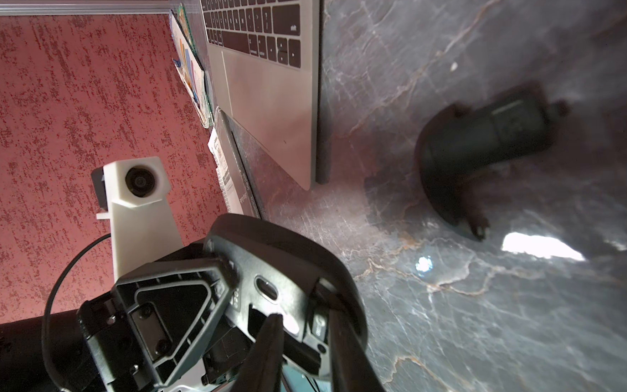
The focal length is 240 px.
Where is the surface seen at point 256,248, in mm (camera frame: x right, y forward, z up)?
(-27, 110, -23)

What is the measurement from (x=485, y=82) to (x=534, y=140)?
0.98 inches

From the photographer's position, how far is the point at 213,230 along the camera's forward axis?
0.125 m

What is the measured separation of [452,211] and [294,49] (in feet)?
0.461

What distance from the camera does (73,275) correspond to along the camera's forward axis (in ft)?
1.801

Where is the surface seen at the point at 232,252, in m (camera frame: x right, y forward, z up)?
(-0.040, 0.117, -0.026)

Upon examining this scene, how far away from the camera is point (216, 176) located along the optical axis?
71.2 centimetres

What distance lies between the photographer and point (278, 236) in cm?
11.5

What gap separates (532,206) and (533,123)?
0.092ft

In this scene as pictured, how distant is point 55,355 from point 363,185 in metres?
0.238

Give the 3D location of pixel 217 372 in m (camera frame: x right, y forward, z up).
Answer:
(-0.144, 0.359, -0.246)

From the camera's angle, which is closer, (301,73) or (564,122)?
(564,122)

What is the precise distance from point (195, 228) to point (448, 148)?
711 mm

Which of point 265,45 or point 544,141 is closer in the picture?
point 544,141

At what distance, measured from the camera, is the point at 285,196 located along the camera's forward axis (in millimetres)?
295

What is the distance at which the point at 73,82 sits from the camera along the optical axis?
0.552 meters

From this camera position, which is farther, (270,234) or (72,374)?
(72,374)

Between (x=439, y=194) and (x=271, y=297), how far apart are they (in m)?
0.087

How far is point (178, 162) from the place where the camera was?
2.167ft

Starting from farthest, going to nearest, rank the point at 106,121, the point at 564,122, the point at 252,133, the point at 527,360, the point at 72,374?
the point at 106,121
the point at 252,133
the point at 72,374
the point at 527,360
the point at 564,122

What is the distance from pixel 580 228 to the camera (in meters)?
0.082

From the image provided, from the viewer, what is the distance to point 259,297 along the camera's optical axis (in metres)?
0.113

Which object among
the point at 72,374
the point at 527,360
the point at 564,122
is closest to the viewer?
the point at 564,122
